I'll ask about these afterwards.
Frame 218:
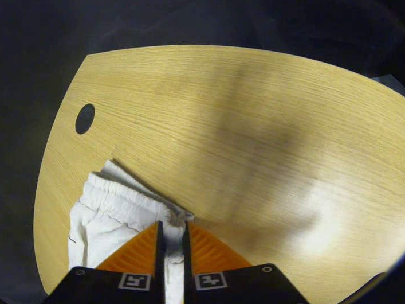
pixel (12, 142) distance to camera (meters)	0.206
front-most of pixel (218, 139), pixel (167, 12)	pixel (218, 139)
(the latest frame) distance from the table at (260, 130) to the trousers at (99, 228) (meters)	0.196
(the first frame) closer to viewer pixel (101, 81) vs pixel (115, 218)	pixel (115, 218)
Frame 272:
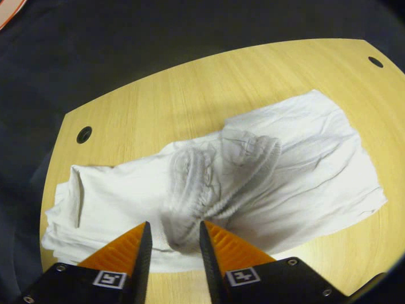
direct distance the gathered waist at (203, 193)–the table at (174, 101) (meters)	0.227
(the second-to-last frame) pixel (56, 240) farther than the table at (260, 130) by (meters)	0.088
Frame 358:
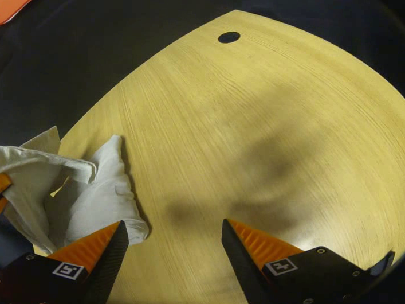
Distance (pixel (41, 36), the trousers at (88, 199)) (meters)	0.417
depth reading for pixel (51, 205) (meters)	0.317
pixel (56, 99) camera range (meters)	0.369
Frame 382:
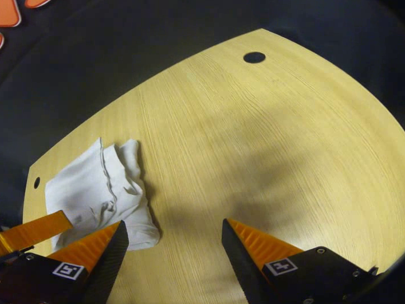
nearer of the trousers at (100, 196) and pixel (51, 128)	trousers at (100, 196)
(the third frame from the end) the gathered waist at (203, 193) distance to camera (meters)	0.220
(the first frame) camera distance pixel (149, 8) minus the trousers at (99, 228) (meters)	0.126
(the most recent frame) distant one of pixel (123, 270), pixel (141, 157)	pixel (141, 157)
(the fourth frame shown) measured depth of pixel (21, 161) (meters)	0.473
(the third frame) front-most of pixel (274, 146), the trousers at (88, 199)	pixel (274, 146)
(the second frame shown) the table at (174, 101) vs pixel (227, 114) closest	pixel (227, 114)
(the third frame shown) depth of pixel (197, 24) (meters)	0.412
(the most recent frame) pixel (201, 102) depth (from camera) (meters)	0.358
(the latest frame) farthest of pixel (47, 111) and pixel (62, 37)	pixel (47, 111)
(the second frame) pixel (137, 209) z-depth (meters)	0.253
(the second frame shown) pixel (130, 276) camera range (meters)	0.066
